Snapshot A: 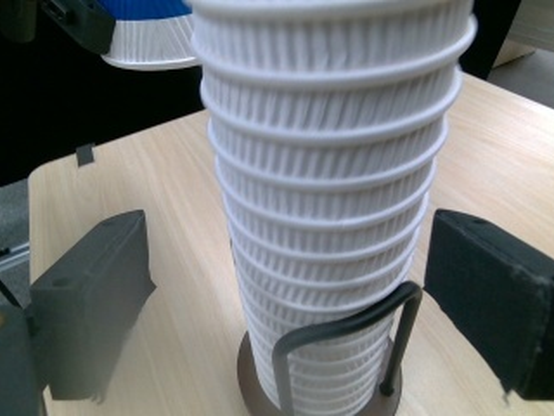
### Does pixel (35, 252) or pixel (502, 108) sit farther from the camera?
Pixel (502, 108)

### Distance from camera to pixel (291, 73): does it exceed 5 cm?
Yes

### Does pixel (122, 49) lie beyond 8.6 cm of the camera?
Yes

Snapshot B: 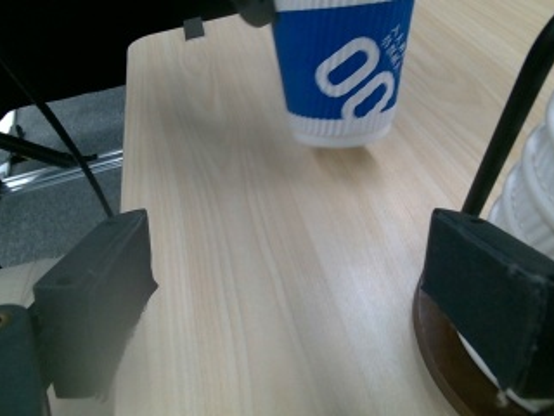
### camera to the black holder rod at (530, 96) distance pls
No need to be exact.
About 11 cm

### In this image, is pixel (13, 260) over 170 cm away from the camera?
No

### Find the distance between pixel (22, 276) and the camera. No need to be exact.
About 29 cm

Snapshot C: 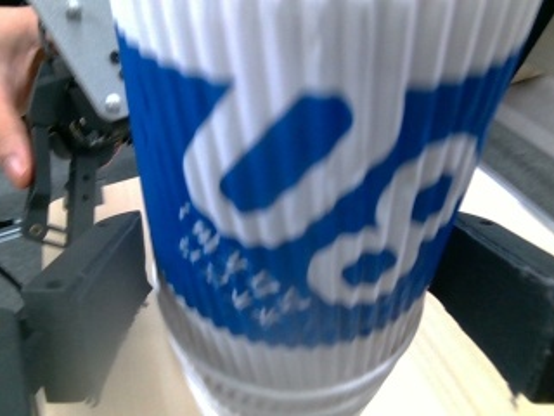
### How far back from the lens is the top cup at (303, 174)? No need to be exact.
About 5 cm

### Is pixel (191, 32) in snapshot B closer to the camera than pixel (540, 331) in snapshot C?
No

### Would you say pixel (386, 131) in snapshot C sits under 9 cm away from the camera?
Yes

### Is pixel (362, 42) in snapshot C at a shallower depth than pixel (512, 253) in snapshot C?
Yes

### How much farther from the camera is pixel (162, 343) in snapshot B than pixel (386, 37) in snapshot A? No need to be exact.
9 cm

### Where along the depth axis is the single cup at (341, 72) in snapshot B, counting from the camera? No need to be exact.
About 19 cm

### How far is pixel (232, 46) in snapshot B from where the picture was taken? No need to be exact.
About 36 cm

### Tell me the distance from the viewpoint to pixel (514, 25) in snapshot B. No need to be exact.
About 33 cm

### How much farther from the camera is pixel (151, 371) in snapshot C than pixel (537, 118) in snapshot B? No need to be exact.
11 cm

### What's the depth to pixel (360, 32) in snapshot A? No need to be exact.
About 8 cm

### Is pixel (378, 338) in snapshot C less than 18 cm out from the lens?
Yes

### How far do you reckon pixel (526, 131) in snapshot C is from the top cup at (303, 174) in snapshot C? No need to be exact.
About 198 cm

